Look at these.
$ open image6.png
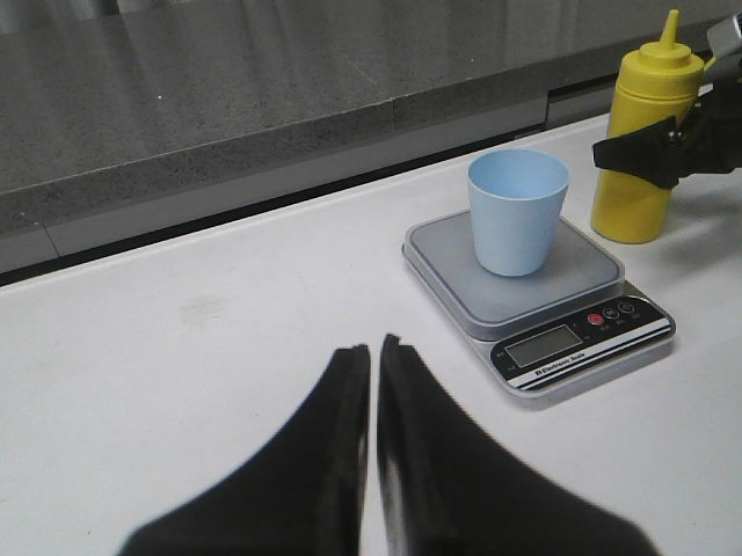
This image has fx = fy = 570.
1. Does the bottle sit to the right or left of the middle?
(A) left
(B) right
(B)
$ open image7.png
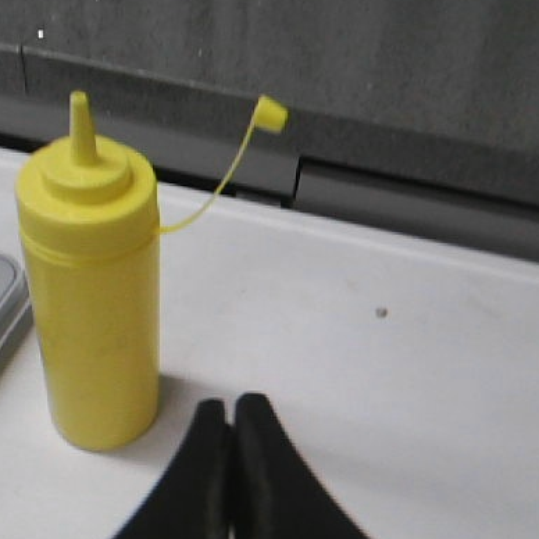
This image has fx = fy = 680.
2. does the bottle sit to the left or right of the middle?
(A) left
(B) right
(A)
